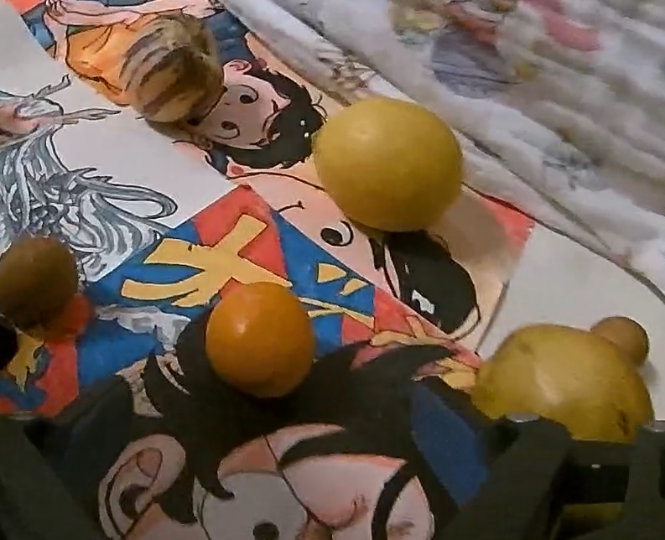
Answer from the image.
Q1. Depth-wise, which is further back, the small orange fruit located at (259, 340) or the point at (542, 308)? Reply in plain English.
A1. It would be the point at (542, 308).

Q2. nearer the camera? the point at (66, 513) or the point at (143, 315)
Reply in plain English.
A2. The point at (66, 513) is the nearer one.

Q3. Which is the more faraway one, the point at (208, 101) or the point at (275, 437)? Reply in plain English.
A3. The point at (208, 101).

